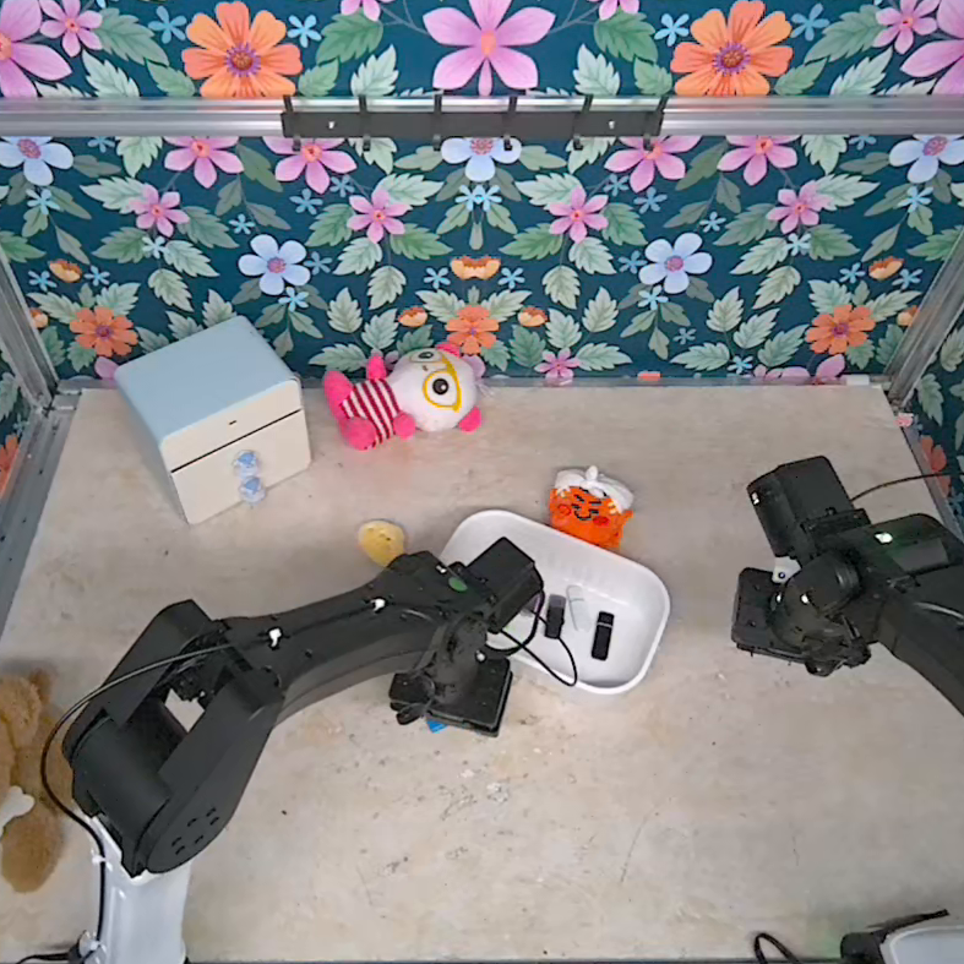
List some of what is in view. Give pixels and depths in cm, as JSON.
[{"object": "black hook rail", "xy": [364, 121], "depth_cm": 93.8}, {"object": "white pink fish plush", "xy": [402, 395], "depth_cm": 112.6}, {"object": "orange tiger plush pouch", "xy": [593, 505], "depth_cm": 103.4}]
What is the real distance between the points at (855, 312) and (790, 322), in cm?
8.4
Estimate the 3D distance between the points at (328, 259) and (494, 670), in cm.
56.1
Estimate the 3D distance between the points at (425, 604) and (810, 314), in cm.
79.8
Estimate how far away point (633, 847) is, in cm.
84.8
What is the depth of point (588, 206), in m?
1.07
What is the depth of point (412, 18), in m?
0.89
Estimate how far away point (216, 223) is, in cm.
107.3
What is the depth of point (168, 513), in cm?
108.8
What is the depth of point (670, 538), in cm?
108.1
